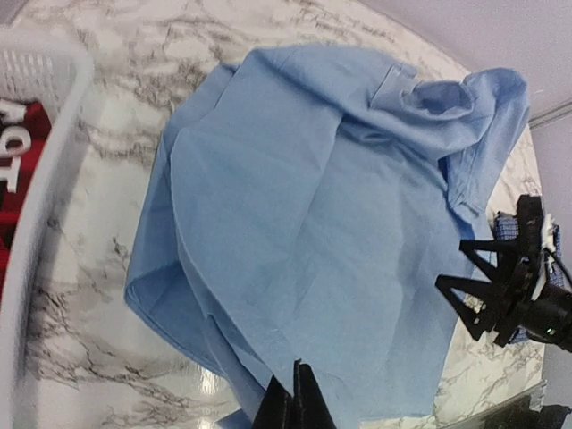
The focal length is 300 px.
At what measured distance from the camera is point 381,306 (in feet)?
1.077

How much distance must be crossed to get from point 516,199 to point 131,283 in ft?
2.254

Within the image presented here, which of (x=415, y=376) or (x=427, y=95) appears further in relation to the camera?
(x=427, y=95)

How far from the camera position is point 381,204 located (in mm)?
361

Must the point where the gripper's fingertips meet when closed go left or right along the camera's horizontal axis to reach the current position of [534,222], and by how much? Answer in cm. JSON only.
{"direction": "right", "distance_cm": 21.0}

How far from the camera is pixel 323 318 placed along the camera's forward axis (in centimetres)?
30.1

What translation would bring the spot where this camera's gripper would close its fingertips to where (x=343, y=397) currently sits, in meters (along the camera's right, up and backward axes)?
(0.056, -0.139, -0.193)

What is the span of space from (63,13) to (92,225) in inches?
11.49

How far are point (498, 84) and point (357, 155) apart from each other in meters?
0.245

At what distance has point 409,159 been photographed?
0.378m

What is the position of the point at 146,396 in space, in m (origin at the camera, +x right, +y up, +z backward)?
(-0.135, -0.164, -0.226)

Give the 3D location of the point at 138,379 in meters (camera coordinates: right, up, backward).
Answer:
(-0.141, -0.146, -0.227)

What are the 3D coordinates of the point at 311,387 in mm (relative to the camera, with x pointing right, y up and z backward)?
(5, -46, -75)

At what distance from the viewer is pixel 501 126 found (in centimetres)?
33.9

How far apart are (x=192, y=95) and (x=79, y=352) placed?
0.920 feet

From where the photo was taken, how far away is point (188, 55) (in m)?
0.303

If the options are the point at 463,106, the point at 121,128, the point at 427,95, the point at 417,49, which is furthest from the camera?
the point at 417,49

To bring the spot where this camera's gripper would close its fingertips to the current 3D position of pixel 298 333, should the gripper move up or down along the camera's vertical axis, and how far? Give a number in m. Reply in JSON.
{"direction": "down", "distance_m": 0.060}

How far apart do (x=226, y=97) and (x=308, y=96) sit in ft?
0.291

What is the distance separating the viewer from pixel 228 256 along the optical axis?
0.781ft

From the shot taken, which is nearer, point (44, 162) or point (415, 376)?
point (44, 162)

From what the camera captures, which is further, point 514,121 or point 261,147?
point 514,121

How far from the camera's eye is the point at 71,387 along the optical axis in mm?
199

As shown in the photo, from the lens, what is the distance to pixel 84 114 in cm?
24.8

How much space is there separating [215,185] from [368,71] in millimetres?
251

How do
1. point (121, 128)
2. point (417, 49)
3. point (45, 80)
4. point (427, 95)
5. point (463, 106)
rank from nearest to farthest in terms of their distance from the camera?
point (45, 80) < point (121, 128) < point (463, 106) < point (427, 95) < point (417, 49)

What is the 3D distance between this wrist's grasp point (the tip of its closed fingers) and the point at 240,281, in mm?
156
